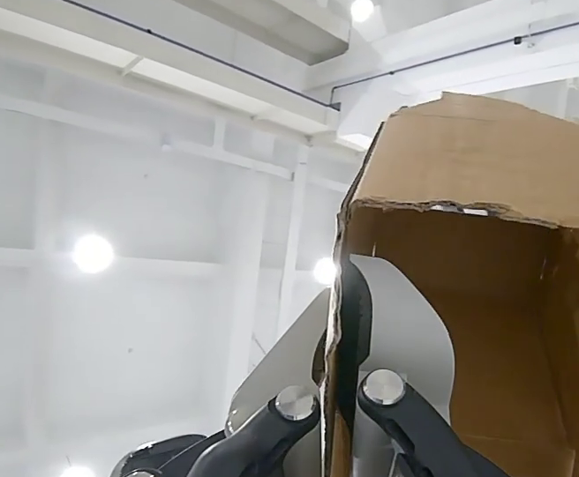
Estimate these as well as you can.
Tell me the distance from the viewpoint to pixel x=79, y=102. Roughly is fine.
178 in.
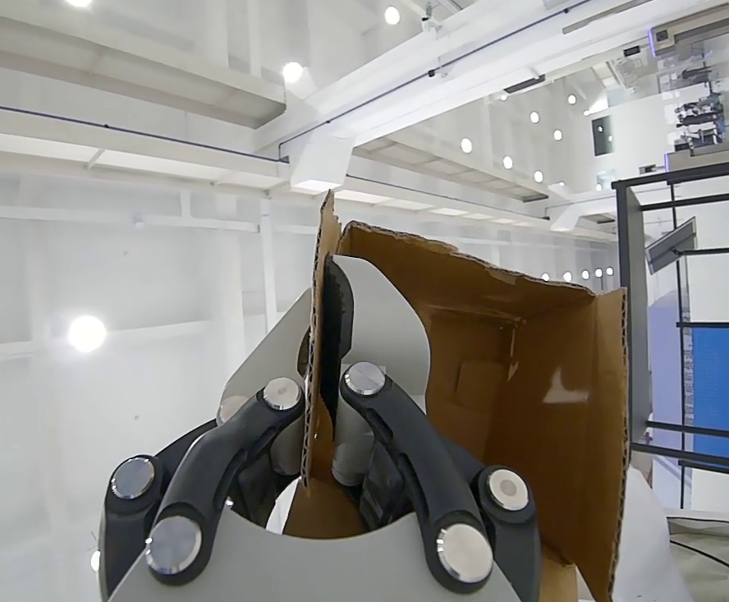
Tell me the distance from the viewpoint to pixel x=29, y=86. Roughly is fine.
136 in.
